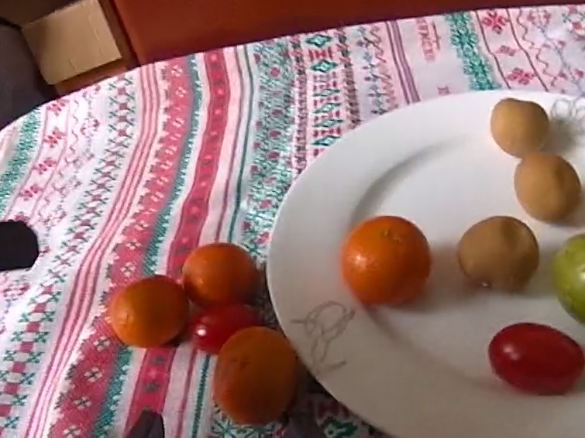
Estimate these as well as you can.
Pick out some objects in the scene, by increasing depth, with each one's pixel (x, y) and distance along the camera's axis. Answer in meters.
brown round fruit: [497, 253], 0.179 m
brown round fruit: [256, 371], 0.181 m
brown round fruit: [385, 259], 0.188 m
brown round fruit: [547, 186], 0.194 m
red cherry tomato: [211, 328], 0.207 m
brown round fruit: [152, 311], 0.215 m
brown round fruit: [220, 273], 0.219 m
brown round fruit: [520, 128], 0.222 m

